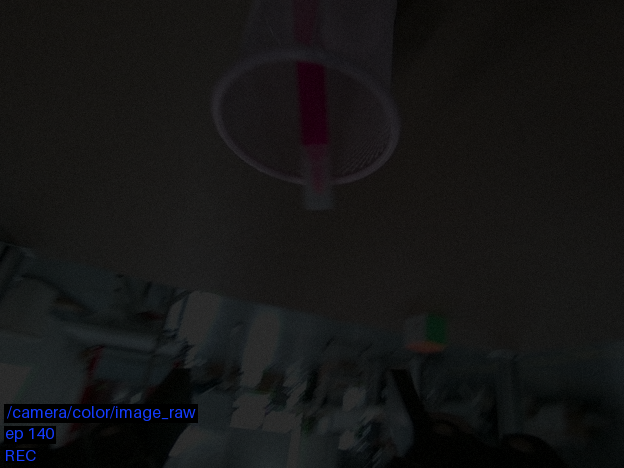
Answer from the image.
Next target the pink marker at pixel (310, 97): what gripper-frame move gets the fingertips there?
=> right: 0.8 centimeters; up: 12.2 centimeters; forward: 0.9 centimeters
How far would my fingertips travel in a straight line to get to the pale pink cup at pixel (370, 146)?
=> 11.3 centimeters
